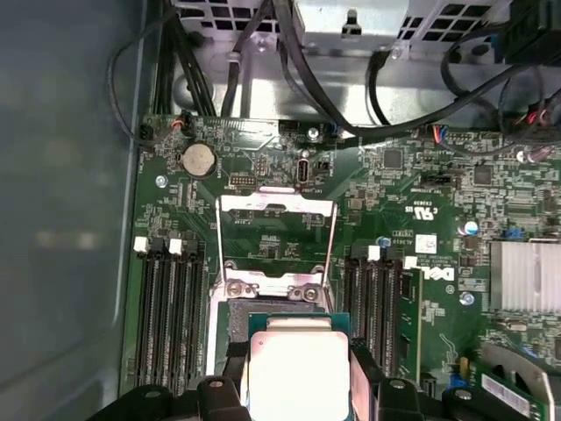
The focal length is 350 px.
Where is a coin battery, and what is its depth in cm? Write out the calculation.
Pixel: (199, 160)
Endpoints: (187, 148), (211, 172)
Span in the image = sqrt((211 - 187)**2 + (172 - 148)**2) = 34 px
Physical span ~ 2.2 cm
Depth = focal length * physical span / span in the image = 350 * 2.2 / 34 = 22.6 cm
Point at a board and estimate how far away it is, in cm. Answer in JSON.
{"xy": [403, 194], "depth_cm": 22.0}
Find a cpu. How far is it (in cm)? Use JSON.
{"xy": [298, 373], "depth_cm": 14.5}
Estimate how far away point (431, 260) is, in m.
0.22
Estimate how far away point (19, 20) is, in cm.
11.9
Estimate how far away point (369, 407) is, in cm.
11.3
